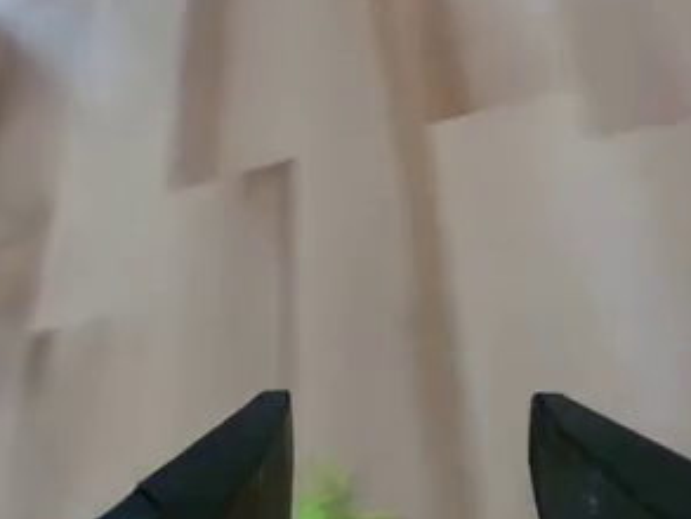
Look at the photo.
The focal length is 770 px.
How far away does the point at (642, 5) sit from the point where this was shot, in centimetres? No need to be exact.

23 centimetres

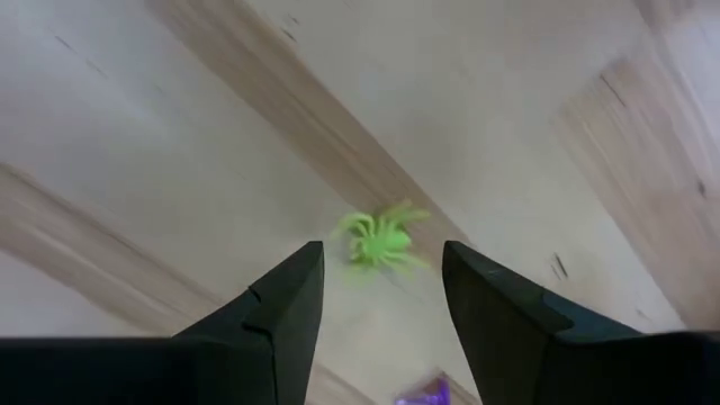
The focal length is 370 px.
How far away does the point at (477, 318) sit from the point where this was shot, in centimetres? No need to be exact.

8 centimetres

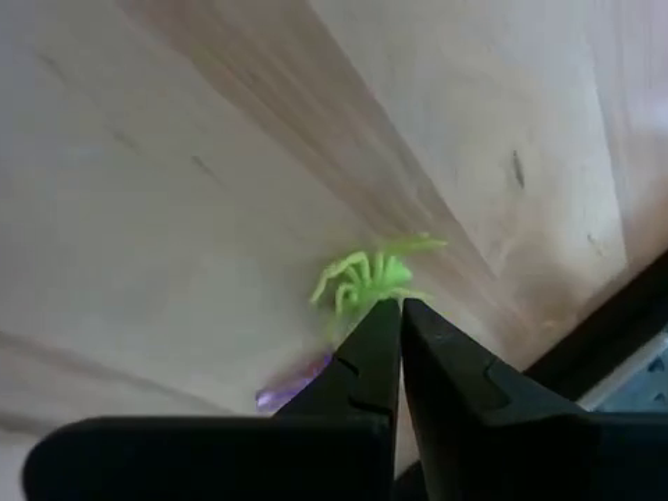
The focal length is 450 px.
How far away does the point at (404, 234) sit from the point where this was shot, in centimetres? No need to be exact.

10 centimetres

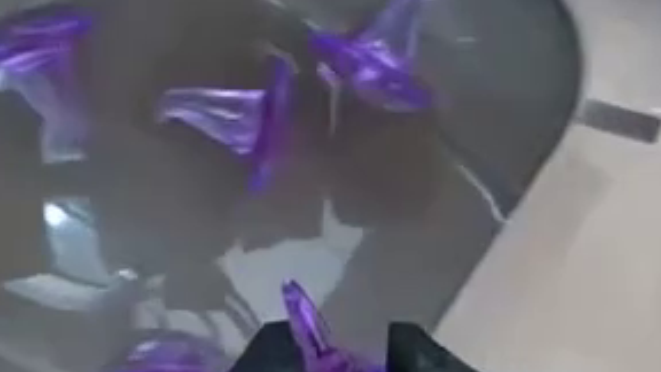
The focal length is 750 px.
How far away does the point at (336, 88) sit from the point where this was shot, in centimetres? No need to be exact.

14 centimetres

